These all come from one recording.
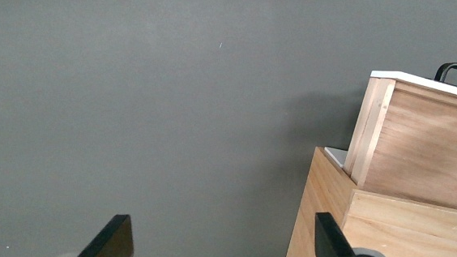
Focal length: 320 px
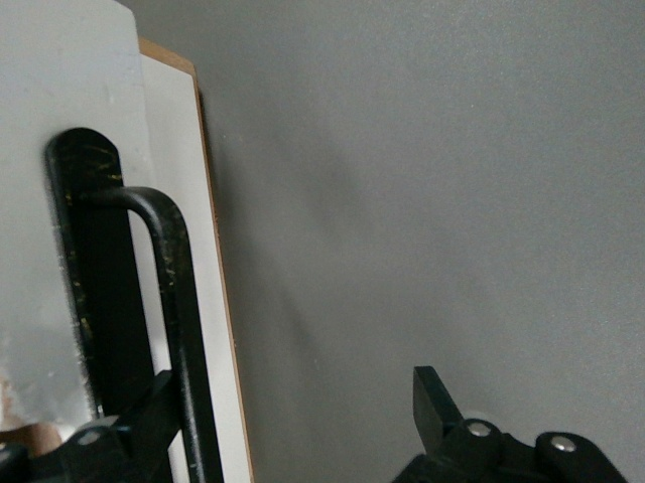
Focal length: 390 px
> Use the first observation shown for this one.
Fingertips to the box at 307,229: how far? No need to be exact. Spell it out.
forty-one centimetres
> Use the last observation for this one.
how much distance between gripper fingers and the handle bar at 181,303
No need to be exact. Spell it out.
seven centimetres
